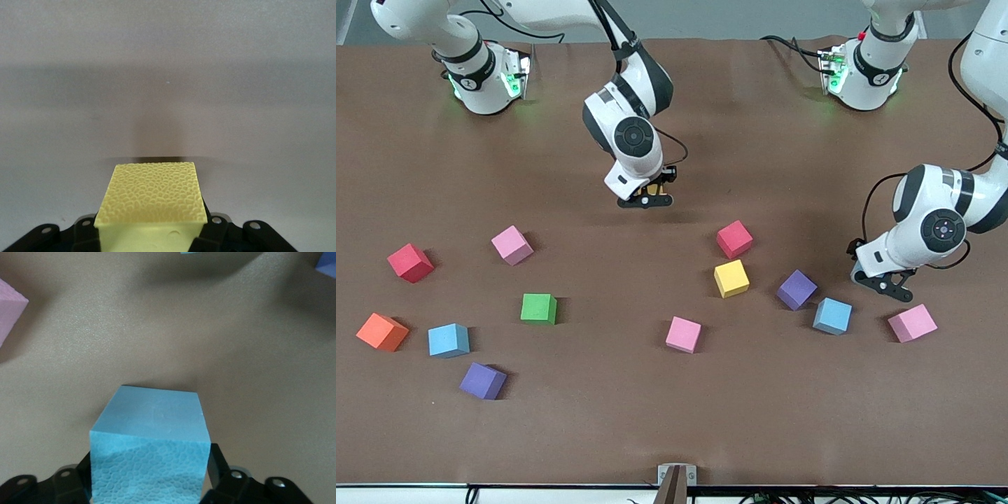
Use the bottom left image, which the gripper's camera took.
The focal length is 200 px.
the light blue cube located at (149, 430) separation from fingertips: 7.3 cm.
